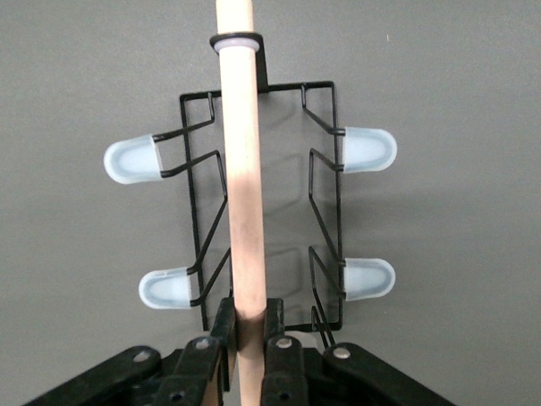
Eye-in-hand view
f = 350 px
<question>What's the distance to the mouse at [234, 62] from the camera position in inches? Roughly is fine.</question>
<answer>Mouse not found</answer>
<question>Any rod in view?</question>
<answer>Yep</answer>
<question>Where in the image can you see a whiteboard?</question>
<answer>Not in the image</answer>
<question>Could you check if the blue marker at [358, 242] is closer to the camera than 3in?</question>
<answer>Can't see any blue marker</answer>
